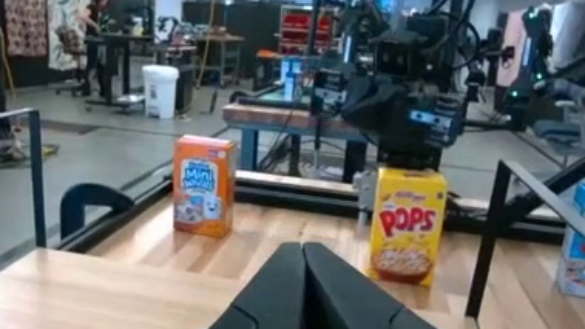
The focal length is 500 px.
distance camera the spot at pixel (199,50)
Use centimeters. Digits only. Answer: 471.4
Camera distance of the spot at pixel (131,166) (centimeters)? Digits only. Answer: 357.8
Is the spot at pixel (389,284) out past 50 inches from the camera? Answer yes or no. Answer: no
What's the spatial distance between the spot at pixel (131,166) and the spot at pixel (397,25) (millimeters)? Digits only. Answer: 3234
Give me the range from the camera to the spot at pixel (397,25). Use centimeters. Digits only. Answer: 62.1
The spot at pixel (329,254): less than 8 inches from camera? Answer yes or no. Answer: yes
